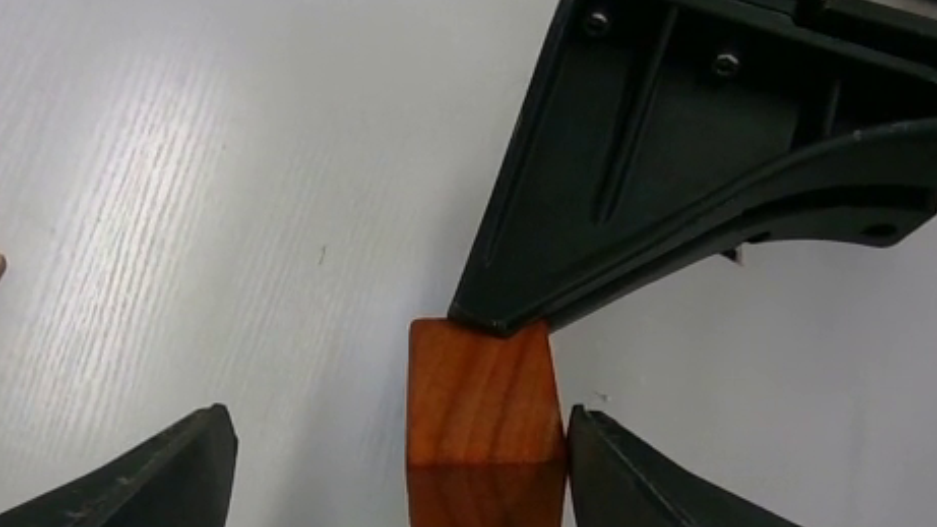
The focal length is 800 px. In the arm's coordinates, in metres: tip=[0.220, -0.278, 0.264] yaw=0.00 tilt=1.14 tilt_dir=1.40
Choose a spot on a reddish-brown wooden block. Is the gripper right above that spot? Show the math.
Reddish-brown wooden block: at (486, 432)
Spot straight below the gripper: (396, 429)
Error right in the picture ≈ 0.015 m
Error up in the picture ≈ 0.000 m
Picture right, in the arm's axes = (cos(yaw), sin(yaw)) = (cos(0.00), sin(0.00)) = (1.000, 0.000)
Picture up, in the arm's axes = (-sin(yaw), cos(yaw)) = (0.000, 1.000)
Move = error right × picture right + error up × picture up = 0.015 × (1.000, 0.000) + 0.000 × (0.000, 1.000) = (0.015, 0.000) m
New position = tip + move = (0.220, -0.278) + (0.015, 0.000) = (0.235, -0.278) m
Length of the move = √(0.015² + 0.000²) = 0.015 m
Lined up (within 0.02 m)? 0.015 < 0.02, so yes
